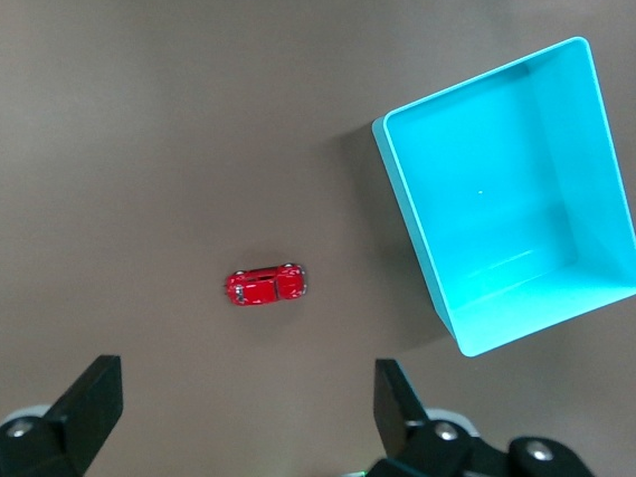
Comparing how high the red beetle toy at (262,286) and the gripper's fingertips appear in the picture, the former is higher.
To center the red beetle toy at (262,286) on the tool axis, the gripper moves 0.008 m left and 0.065 m down.
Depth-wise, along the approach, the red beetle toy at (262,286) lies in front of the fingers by 0.324 m.
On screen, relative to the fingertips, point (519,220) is higher.
